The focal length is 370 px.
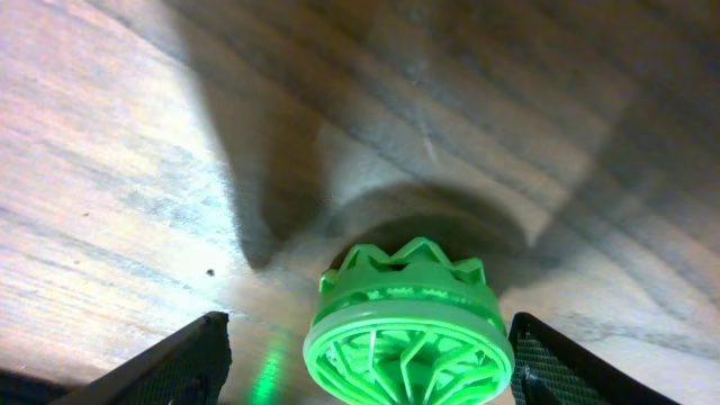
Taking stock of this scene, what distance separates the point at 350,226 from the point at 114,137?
5.7 cm

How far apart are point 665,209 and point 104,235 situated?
0.143 m

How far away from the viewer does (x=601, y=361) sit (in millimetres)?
67

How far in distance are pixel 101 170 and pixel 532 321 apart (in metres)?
0.108

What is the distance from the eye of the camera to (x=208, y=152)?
0.264ft

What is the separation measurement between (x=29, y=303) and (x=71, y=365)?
0.167 ft

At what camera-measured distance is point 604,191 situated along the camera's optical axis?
79 millimetres

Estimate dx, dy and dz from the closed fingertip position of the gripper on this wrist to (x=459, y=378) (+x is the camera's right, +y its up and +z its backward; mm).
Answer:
(25, -10, 5)

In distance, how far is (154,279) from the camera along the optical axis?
0.374ft

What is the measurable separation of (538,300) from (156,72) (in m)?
0.111

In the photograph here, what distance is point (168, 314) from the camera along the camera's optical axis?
0.417 feet

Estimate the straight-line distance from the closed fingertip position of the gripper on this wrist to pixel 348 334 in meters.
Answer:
0.014

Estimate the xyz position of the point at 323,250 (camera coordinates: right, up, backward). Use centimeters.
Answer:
(-1.1, -1.3, -9.9)

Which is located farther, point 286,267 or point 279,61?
point 286,267

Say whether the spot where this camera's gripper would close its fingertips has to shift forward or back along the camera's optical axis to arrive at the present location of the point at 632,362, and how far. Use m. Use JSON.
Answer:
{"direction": "forward", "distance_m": 0.028}

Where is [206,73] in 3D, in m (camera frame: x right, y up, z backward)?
(-0.030, 0.025, -0.069)

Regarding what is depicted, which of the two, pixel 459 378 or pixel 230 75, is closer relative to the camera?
pixel 230 75

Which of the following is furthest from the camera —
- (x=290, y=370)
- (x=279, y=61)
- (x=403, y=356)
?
(x=290, y=370)

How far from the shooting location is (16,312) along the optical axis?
135mm

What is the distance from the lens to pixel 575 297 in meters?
0.103

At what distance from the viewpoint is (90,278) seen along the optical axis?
0.383 ft

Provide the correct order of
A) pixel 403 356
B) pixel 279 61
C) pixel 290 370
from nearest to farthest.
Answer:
1. pixel 279 61
2. pixel 403 356
3. pixel 290 370

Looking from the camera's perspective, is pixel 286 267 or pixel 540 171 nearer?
pixel 540 171

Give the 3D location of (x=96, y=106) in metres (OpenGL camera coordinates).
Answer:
(-0.055, 0.020, -0.075)

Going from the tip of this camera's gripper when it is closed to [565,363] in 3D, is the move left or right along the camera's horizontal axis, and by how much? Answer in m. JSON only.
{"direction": "right", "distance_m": 0.039}

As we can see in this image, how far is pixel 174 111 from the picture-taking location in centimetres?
7.5

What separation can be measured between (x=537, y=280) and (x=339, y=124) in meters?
0.069
